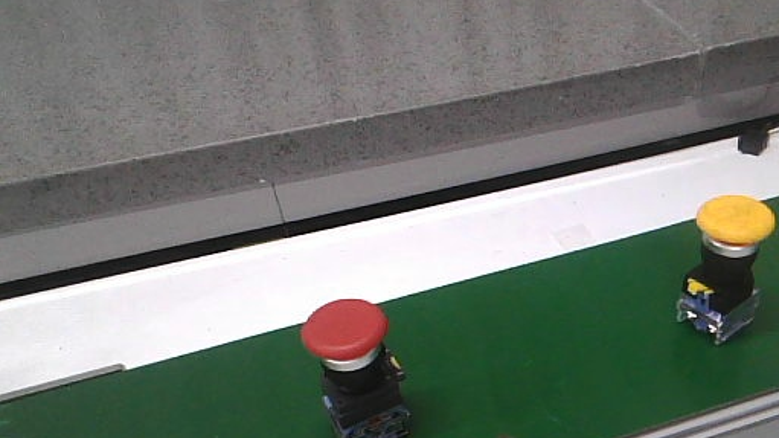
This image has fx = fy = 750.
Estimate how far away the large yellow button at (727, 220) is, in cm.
35.6
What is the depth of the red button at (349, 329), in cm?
34.4
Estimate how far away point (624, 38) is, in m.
0.65
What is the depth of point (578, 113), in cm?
62.5
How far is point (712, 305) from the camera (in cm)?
39.9
